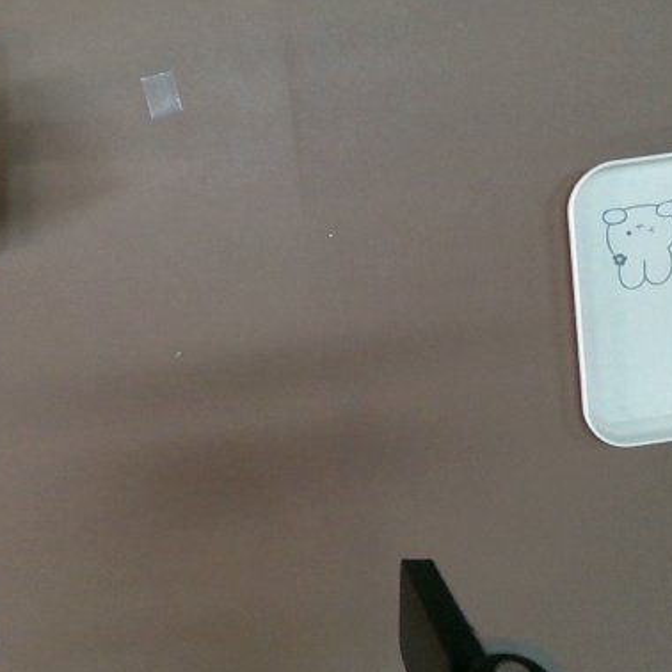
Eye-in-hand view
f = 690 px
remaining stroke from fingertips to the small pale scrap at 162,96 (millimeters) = 359
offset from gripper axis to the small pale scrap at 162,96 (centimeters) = 5.1 to the left; 19.3 up
